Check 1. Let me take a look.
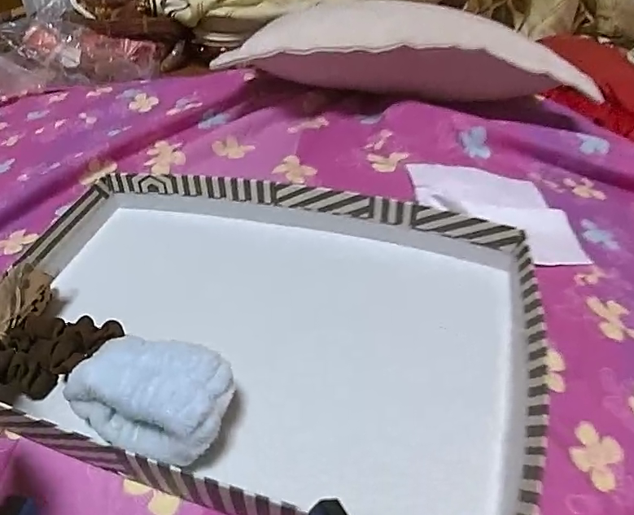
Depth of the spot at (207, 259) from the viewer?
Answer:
about 34.7 cm
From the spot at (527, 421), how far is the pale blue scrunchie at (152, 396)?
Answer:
about 18.3 cm
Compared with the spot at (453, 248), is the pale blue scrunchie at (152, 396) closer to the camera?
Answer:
yes
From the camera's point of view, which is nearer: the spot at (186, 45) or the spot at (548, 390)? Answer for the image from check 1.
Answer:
the spot at (548, 390)
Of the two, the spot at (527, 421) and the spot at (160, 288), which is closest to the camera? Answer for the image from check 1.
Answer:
the spot at (527, 421)
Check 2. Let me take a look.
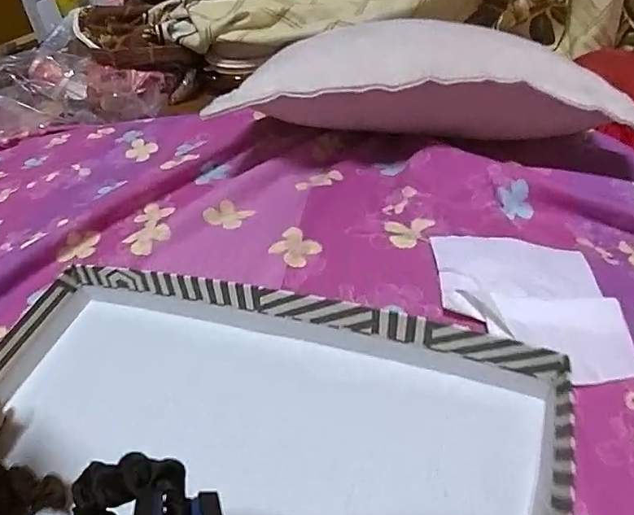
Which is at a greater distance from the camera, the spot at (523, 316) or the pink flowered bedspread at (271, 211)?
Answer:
the pink flowered bedspread at (271, 211)
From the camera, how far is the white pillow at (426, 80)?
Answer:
about 40.1 cm
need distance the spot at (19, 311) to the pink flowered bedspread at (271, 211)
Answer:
about 22.3 cm
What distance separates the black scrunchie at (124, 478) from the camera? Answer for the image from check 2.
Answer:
about 12.2 cm
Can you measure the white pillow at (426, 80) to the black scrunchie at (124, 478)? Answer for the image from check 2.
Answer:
about 38.2 cm
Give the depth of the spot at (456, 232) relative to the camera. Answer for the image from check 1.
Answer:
about 34.2 cm
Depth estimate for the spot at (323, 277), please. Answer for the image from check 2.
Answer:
about 35.3 cm
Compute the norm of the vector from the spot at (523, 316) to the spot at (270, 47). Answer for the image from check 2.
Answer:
about 61.1 cm
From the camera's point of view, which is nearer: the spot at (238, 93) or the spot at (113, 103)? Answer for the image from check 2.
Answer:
the spot at (238, 93)
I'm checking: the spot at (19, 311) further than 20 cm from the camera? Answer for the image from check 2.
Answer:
yes
